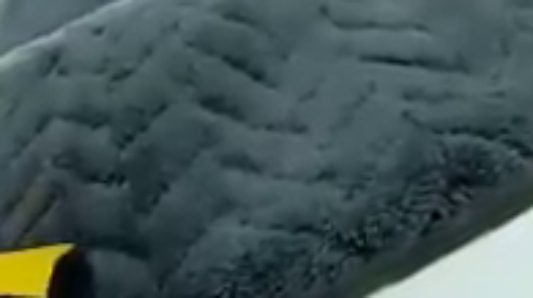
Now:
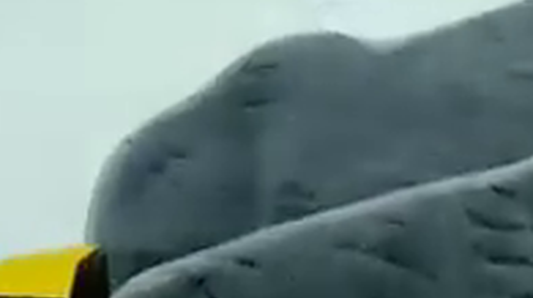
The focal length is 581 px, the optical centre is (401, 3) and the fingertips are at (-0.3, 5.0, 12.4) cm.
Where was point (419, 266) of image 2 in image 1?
[260, 24]
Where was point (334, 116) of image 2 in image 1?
out of view
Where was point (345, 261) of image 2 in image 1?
[185, 18]
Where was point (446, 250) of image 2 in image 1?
[291, 12]
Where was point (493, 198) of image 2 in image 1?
out of view
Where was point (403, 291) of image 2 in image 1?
[241, 46]
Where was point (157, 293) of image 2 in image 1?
[11, 72]
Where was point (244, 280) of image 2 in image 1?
[90, 46]
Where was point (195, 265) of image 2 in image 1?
[49, 42]
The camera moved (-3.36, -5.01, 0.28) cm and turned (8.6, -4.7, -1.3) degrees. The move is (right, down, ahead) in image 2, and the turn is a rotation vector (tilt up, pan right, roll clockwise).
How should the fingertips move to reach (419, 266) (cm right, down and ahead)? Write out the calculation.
In image 1: (260, 24)
Lens distortion: too large to triangulate
Depth ≈ 16.7 cm
Right of the camera ≈ 0.6 cm
Down from the camera ≈ 8.1 cm
From the fingertips = (right, down, depth) − fingertips = (0.6, 8.1, 16.7) − (-0.3, 5.0, 12.4) = (0.9, 3.1, 4.3) cm
Between the fingers? no
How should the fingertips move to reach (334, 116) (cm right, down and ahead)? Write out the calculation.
In image 1: out of view, so can't triangulate
Depth ≈ 23.7 cm
Right of the camera = (x − centre x) × depth ÷ focal length = (334 − 401) × 23.7 ÷ 581 = -2.7 cm
Down from the camera = (y − centre y) × depth ÷ focal length = (116 − 3) × 23.7 ÷ 581 = 4.6 cm
From the fingertips = (right, down, depth) − fingertips = (-2.7, 4.6, 23.7) − (-0.3, 5.0, 12.4) = (-2.4, -0.4, 11.3) cm
Between the fingers? no
